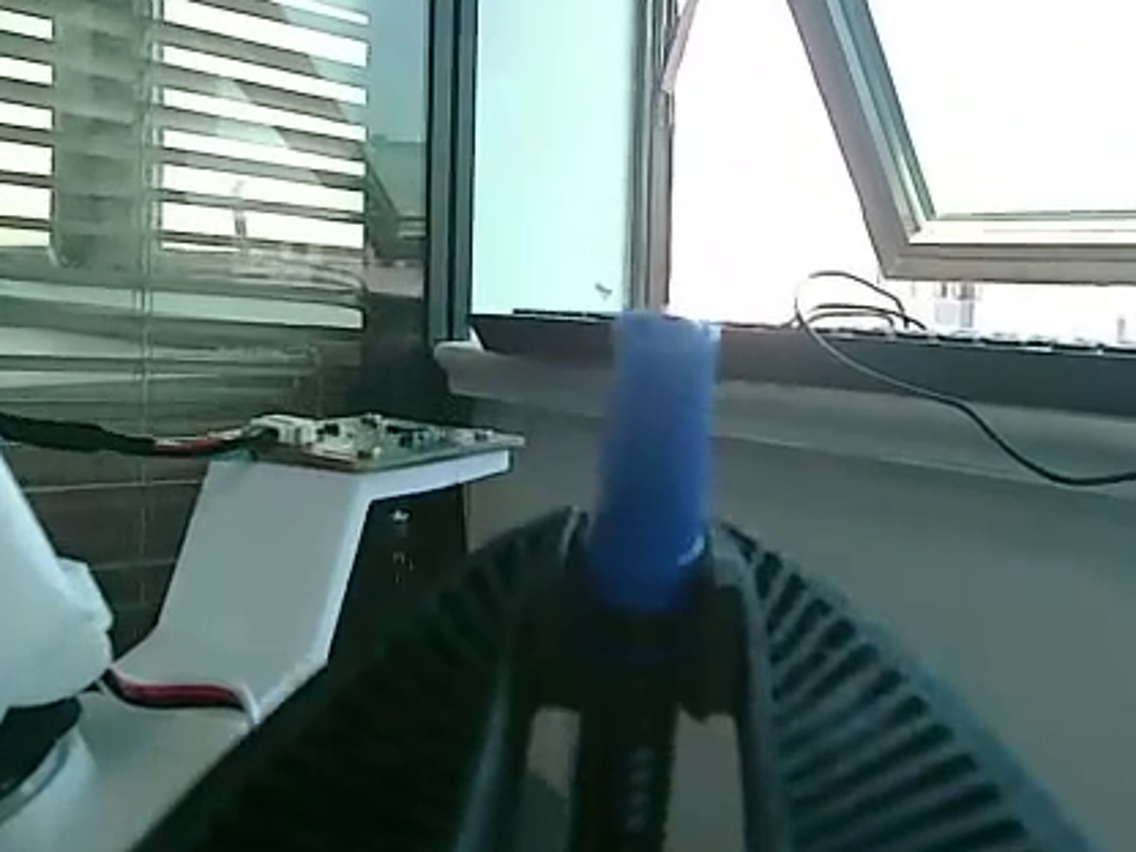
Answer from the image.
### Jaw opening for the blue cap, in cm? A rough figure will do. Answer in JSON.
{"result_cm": 1}

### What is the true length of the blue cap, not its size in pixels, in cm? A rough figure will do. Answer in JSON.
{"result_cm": 3}

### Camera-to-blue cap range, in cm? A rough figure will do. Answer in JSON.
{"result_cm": 12}

